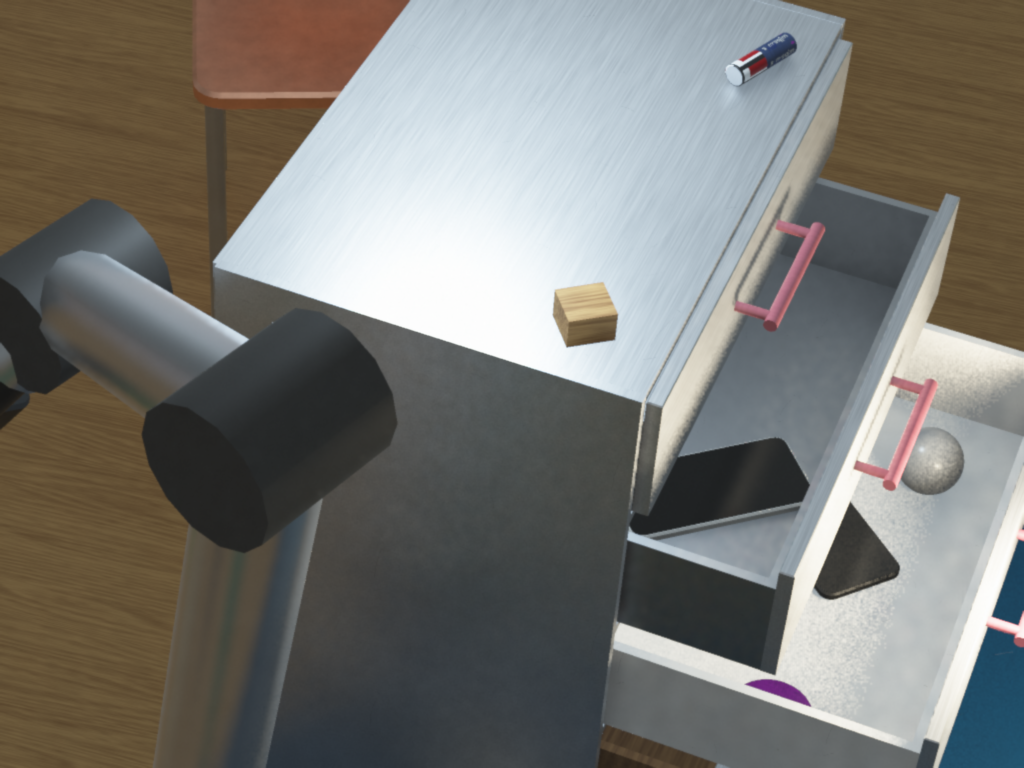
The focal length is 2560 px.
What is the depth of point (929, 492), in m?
2.154
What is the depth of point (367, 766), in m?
2.115
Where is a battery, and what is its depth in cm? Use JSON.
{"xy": [761, 59], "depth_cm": 198.2}
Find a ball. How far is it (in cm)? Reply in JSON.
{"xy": [933, 462], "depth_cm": 213.8}
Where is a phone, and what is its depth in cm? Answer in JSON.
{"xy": [725, 489], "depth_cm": 198.9}
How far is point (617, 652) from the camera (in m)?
1.922
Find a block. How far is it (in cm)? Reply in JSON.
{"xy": [585, 314], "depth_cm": 174.7}
